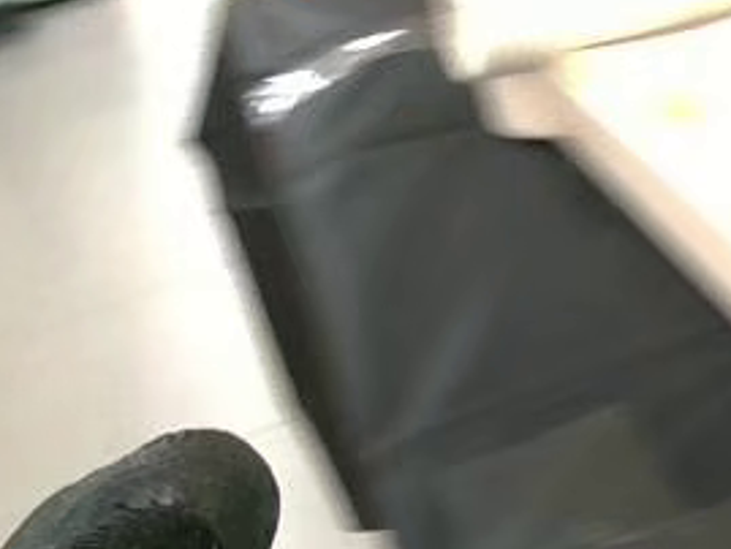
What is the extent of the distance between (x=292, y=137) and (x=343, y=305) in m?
0.156

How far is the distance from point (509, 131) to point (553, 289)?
0.113m

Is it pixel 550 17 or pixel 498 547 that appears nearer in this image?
pixel 498 547

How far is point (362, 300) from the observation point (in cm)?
41.0

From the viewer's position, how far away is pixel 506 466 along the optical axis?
0.319m

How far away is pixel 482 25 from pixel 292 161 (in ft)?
0.426

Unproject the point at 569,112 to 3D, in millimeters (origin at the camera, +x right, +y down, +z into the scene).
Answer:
(79, -63, 427)

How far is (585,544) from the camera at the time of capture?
285mm

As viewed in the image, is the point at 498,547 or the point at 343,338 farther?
the point at 343,338

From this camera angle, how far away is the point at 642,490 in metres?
0.294

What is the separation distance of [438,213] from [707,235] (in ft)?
0.424

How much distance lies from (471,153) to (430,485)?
0.637 feet

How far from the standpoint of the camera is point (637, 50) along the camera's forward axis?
428 millimetres

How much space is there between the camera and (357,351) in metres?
0.387

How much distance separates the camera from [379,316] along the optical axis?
1.310 ft

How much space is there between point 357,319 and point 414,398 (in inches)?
2.10

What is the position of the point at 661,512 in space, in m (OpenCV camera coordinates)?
(0.079, 0.064, 0.287)

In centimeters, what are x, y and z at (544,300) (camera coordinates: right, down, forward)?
(6.2, 0.9, 37.7)

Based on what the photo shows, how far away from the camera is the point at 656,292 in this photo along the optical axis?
361 mm

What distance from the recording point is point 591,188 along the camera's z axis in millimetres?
420
